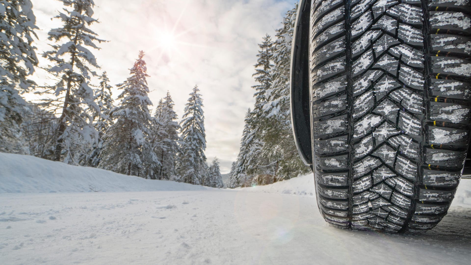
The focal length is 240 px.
> Point 381,21 — depth? Measure in cm.
29
> Can you measure the tread block @ 445,157 to point 431,36? Measure in cm.
15
> how about the tread block @ 445,157, is it farther than 17 cm from the camera
Yes or no?
Yes.
> Quick check: how far is point 381,21 from point 354,173? Measure in cm.
19
> Find out if point 354,173 is farther than 20 cm from the camera
Yes or no?
Yes.
> Are the camera and point 431,36 separated by more than 60 cm? Yes or no?
No.
> Depth estimate for point 401,163, please. Measure in cm.
29
